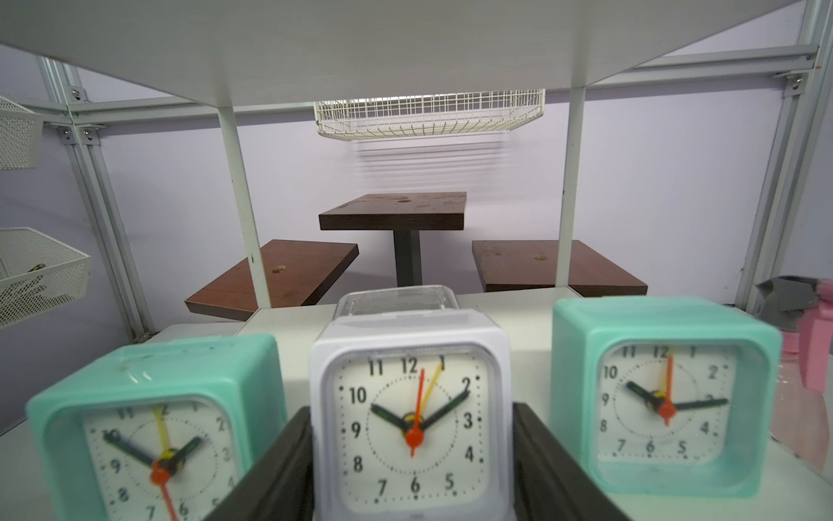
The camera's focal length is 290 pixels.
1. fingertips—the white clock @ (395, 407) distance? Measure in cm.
About 2.5 cm.
